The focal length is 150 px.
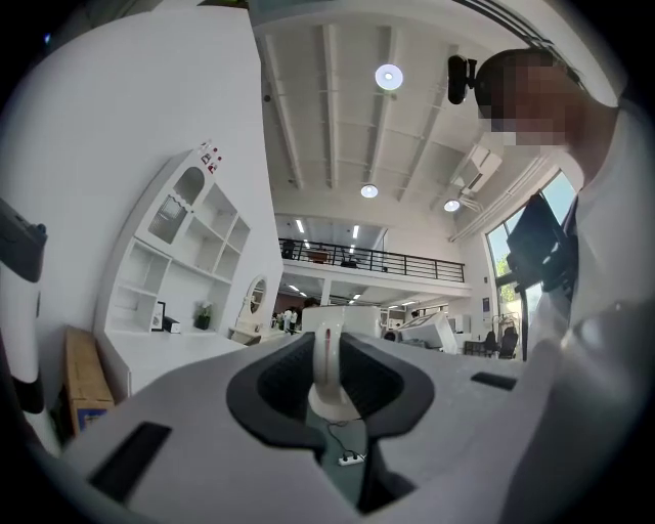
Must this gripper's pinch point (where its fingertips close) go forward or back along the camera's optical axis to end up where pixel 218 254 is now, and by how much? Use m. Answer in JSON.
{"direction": "forward", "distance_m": 1.053}

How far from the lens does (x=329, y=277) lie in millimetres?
5250

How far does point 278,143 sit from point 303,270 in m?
4.789

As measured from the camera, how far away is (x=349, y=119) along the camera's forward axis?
3865mm

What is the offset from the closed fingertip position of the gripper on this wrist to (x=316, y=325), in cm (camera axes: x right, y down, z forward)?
(-1.5, -0.1, 0.0)

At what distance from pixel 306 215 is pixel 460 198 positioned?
5.860 metres

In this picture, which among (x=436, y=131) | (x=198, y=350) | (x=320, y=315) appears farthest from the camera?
(x=436, y=131)

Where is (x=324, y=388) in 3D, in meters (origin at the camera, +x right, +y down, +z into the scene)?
(-0.001, 0.100, 0.095)

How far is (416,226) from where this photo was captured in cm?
587.0

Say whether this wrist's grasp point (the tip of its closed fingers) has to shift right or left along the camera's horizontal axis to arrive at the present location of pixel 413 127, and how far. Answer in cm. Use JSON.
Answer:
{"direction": "right", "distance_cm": 270.6}

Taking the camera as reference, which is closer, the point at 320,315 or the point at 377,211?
the point at 320,315

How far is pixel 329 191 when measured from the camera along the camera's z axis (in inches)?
257.35

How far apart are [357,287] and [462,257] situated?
4.938 m

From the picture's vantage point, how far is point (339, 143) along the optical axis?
4.701 meters

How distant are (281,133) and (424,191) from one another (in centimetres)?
595.0

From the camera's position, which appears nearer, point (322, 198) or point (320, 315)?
point (320, 315)

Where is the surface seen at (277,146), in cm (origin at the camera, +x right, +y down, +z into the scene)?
(-180.5, -410.7, 488.8)

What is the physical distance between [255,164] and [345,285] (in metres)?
4.884

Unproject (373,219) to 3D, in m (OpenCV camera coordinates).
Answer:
(1.885, -1.503, 5.960)

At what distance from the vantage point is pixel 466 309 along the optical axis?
187.88 inches

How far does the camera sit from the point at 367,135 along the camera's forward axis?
13.881 ft

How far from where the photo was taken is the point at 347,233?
6625 mm

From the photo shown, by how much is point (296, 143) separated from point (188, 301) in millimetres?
5918

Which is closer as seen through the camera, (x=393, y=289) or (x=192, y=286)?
(x=192, y=286)

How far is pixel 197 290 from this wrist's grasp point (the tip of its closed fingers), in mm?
1647

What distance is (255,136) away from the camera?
1598 mm

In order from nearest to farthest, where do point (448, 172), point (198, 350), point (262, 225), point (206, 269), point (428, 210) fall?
point (198, 350) → point (206, 269) → point (262, 225) → point (448, 172) → point (428, 210)
